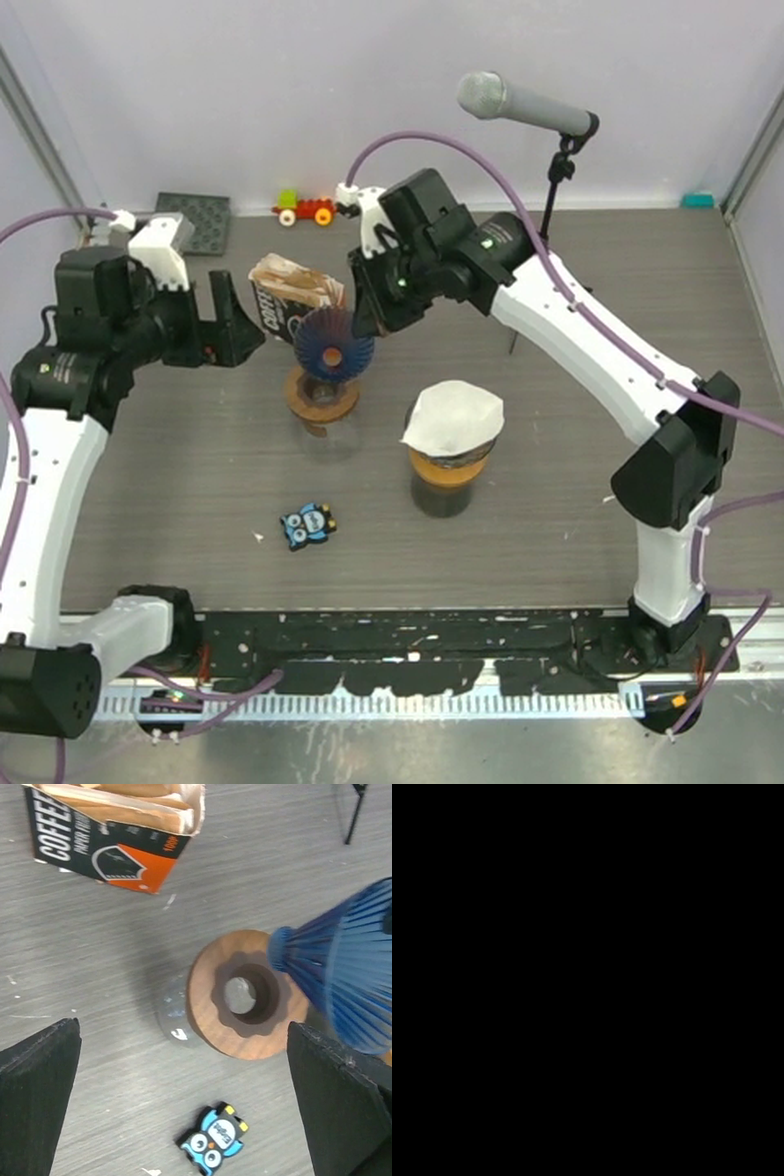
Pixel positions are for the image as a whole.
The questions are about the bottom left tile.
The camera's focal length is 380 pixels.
The box at [109, 828] — depth in inches?
12.0 inches

Could you tell me how far to the left or right the collar at [242, 996] is from the fingers in inches?
right 1.9 inches

How far forward of the tool tip is the dripper at [361, 979], along the tool axis in inches?
2.7 inches

